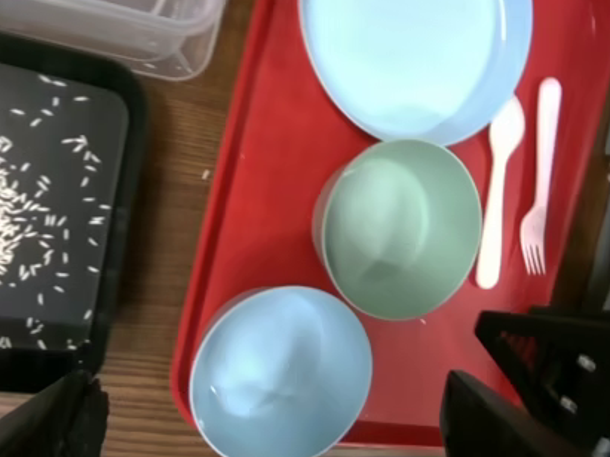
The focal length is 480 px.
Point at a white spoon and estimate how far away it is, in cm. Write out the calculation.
Location: (508, 126)
Edge pixels: (492, 286), (510, 100)
Size in the image = sqrt((510 - 492)^2 + (286 - 100)^2) = 187 px
Real size: about 14.8 cm
Depth = focal length * real size / size in the image = 480 * 14.8 / 187 = 38.0 cm
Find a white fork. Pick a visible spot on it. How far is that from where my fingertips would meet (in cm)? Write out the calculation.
Where the fingertips would meet: at (269, 395), depth: about 9.5 cm
White fork: at (551, 91), depth: about 38.2 cm
Forward = object depth - fingertip depth = 38.2 - 9.5 = 28.7 cm
Right of the fingertips: about 22.3 cm
Down from the fingertips: about -14.1 cm
Total distance = sqrt(forward^2 + right^2 + down^2) = sqrt(28.7^2 + 22.3^2 + (-14.1)^2) = 39.0 cm
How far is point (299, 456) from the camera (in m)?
0.318
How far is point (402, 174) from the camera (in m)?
0.354
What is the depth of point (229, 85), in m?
0.313
